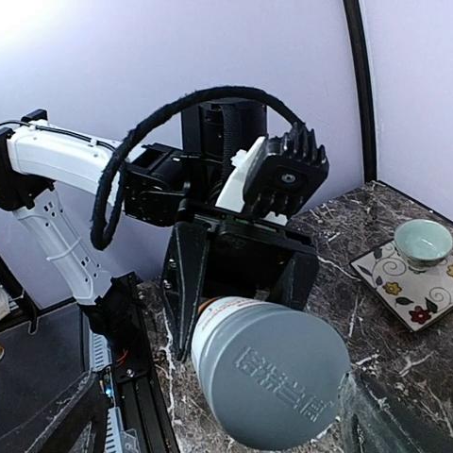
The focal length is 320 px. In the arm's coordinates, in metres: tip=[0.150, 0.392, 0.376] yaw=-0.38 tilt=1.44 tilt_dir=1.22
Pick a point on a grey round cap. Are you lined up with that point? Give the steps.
Grey round cap: at (274, 363)
Where the gripper would land if lowered vertically: (223, 391)
Error right in the picture ≈ 0.018 m
Error up in the picture ≈ 0.007 m
Picture right, in the arm's axes = (cos(yaw), sin(yaw)) = (cos(-0.38), sin(-0.38)) = (0.929, -0.371)
Picture up, in the arm's axes = (-sin(yaw), cos(yaw)) = (0.371, 0.929)
Move = error right * picture right + error up * picture up = 0.018 * (0.929, -0.371) + 0.007 * (0.371, 0.929) = (0.019, 0.000) m
New position = tip + move = (0.150, 0.392) + (0.019, 0.000) = (0.169, 0.392) m
Distance to move = sqrt(0.019^2 + 0.000^2) = 0.019 m
Lined up (within 0.02 m)? 0.019 < 0.02, so yes
